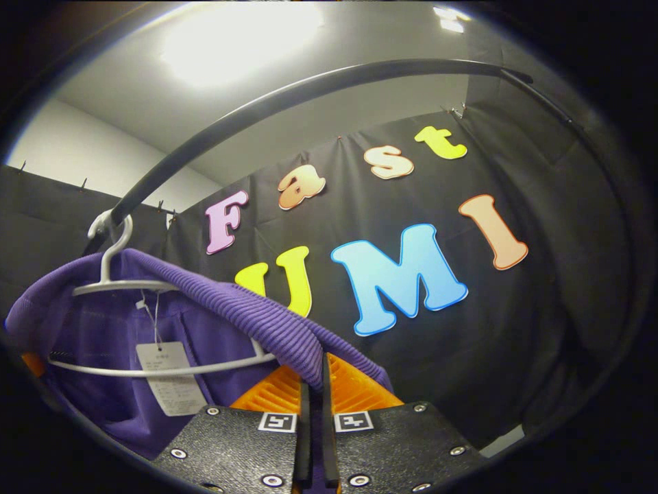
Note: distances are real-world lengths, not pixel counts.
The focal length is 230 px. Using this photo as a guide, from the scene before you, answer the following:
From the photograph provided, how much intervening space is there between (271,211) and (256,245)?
0.183 metres

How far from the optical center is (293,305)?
0.646 meters

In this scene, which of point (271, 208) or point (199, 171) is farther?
point (199, 171)

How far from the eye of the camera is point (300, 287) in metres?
0.668

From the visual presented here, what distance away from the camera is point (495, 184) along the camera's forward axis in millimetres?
590

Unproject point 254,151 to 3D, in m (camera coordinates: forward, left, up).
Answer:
(2.320, 0.883, 1.318)

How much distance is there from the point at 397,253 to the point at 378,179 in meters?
0.356

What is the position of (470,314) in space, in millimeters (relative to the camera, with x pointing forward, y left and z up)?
(449, -365, -191)

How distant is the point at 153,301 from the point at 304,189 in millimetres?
825

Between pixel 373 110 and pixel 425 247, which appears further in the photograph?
pixel 373 110

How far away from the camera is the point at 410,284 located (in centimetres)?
53.5

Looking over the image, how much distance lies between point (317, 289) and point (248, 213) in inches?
22.02

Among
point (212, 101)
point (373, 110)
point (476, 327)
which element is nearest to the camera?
point (476, 327)

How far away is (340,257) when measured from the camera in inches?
25.07

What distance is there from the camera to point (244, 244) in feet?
2.831

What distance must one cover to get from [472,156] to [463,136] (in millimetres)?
167

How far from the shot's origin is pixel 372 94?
5.928ft

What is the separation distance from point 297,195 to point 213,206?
537 mm

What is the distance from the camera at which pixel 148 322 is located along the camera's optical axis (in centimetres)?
14.1

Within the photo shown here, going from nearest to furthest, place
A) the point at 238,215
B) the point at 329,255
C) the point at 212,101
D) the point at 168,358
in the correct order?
1. the point at 168,358
2. the point at 329,255
3. the point at 238,215
4. the point at 212,101

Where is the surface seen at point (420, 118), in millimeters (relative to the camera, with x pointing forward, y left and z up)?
(893, -497, 772)

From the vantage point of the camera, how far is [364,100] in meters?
1.895

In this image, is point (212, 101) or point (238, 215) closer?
point (238, 215)
